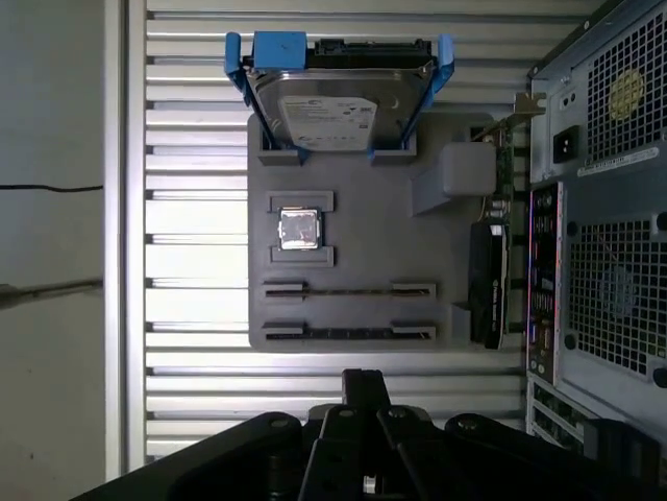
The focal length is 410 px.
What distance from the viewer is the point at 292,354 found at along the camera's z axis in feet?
1.202

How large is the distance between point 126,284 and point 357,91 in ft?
0.884

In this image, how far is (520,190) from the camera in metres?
0.367

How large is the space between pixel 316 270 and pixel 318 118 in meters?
0.134

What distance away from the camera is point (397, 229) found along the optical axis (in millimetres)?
358

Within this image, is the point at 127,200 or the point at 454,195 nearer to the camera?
the point at 454,195

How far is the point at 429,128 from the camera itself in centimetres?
35.8

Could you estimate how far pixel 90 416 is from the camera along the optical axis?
3.807 feet

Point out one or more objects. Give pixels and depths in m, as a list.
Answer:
- metal bracket [528, 104]: 0.239 m
- grey holder tray [365, 223]: 0.357 m
- ram [349, 332]: 0.356 m
- blue bracket [279, 49]: 0.205 m
- square processor chip [299, 229]: 0.346 m

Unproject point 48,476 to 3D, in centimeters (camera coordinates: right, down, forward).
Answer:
(-82.5, 63.6, 117.5)

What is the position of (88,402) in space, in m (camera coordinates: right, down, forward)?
(-0.700, 0.417, 1.159)

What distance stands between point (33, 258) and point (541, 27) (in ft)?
4.319

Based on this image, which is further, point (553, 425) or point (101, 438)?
point (101, 438)

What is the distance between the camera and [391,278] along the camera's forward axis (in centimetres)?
35.8

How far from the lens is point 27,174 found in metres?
1.152

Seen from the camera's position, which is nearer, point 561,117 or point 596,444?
point 596,444

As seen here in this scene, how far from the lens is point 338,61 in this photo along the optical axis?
0.689 ft

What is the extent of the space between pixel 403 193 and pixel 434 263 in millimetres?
66
